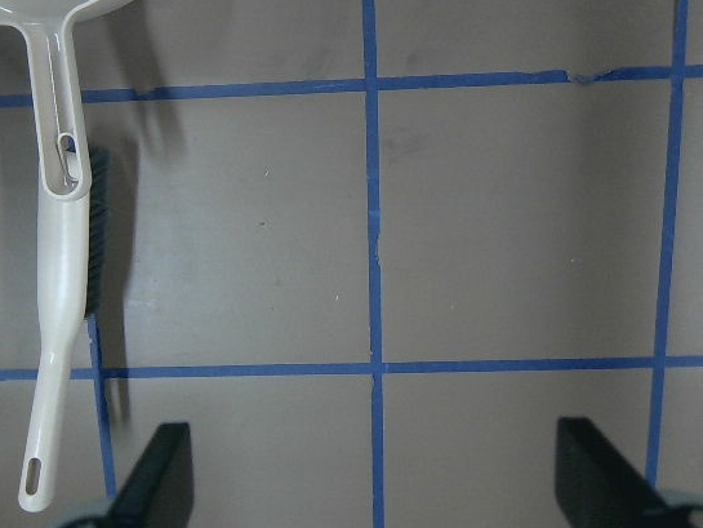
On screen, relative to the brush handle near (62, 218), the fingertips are lower.
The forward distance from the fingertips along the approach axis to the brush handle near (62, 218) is 28 centimeters.
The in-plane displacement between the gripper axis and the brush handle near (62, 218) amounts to 21 centimeters left and 3 centimeters up.
